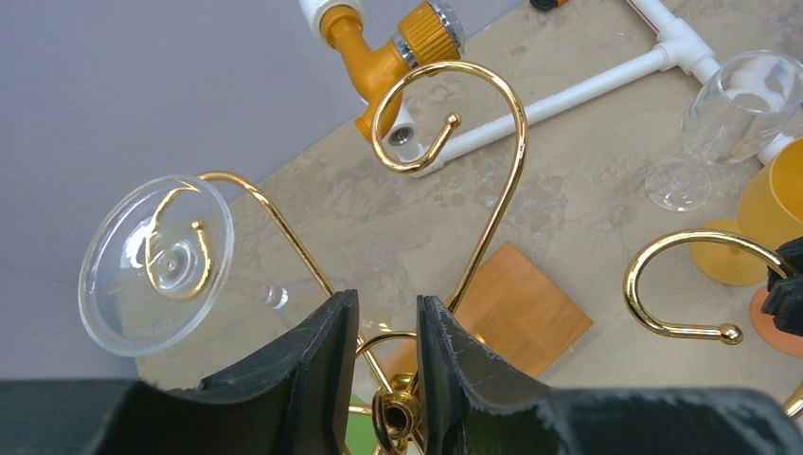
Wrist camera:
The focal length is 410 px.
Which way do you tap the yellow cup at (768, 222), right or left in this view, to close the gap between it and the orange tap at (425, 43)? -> left
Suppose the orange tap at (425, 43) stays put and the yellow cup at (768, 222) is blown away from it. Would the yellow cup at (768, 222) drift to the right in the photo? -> yes
